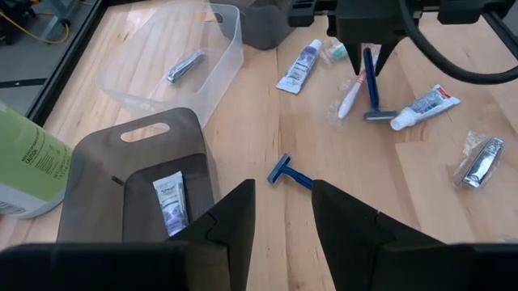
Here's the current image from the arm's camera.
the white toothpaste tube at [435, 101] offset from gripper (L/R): right by 21.2 centimeters
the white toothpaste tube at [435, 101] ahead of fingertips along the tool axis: 23.7 centimeters
